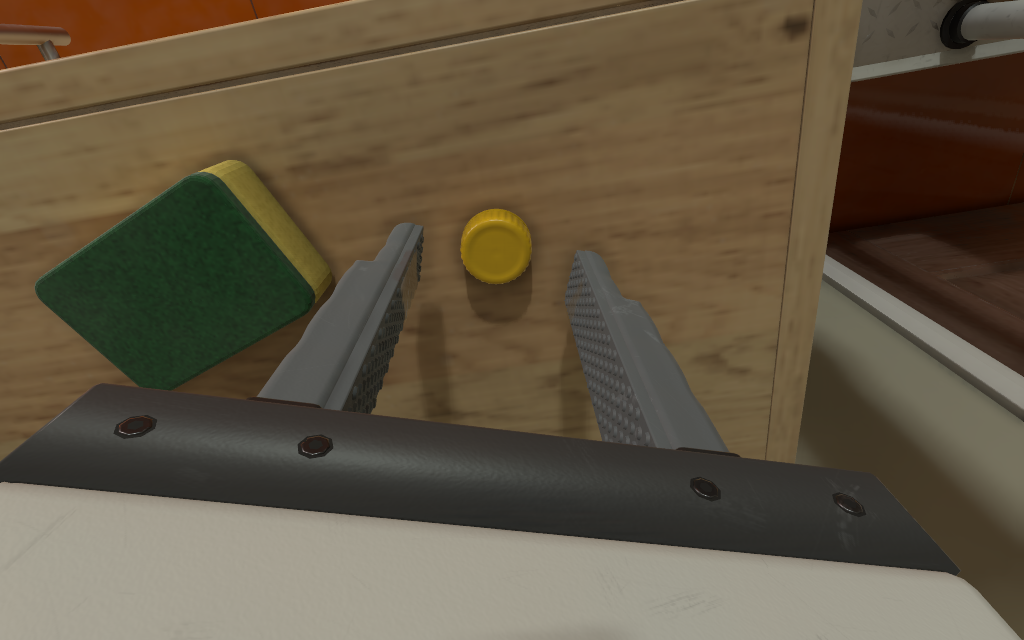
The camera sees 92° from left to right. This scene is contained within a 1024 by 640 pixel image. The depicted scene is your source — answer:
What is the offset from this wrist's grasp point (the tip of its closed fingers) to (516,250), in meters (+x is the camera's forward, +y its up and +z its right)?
(0.005, 0.007, 0.008)

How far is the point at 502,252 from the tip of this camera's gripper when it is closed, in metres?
0.008

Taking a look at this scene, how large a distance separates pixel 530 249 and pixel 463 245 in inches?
1.13

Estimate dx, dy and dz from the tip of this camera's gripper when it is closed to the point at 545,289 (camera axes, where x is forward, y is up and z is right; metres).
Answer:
(0.028, -0.009, 0.022)

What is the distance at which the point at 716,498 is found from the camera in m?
0.075

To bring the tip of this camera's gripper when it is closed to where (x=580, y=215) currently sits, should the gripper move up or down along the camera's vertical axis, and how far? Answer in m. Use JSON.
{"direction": "up", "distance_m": 0.023}

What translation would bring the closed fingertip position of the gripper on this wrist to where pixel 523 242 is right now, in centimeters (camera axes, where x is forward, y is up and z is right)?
(0.3, 1.0, 1.1)

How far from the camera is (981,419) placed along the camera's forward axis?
21.85 inches

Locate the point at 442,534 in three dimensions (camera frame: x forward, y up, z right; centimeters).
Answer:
(6.0, -2.6, -0.8)

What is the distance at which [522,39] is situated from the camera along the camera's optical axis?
0.186m

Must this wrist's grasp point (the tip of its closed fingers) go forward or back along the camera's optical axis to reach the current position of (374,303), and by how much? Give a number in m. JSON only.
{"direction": "back", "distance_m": 0.074}

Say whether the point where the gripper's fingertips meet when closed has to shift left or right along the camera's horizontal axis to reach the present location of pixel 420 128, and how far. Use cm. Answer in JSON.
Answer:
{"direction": "left", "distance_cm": 3.1}

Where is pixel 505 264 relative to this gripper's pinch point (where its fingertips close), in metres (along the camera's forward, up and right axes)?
(0.008, 0.001, 0.003)

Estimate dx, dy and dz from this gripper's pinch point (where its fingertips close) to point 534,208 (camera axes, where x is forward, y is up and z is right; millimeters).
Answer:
(10, 26, 16)

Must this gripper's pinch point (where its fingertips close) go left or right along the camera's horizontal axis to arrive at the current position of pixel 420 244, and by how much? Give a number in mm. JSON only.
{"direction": "left", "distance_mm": 29}

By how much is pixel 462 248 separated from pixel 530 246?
0.096 ft

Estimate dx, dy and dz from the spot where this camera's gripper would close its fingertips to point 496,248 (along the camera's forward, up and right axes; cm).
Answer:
(0.5, 0.7, 0.0)

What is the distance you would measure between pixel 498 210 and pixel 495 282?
31mm

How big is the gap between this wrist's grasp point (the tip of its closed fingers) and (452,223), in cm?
3.1

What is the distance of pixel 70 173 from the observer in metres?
0.206
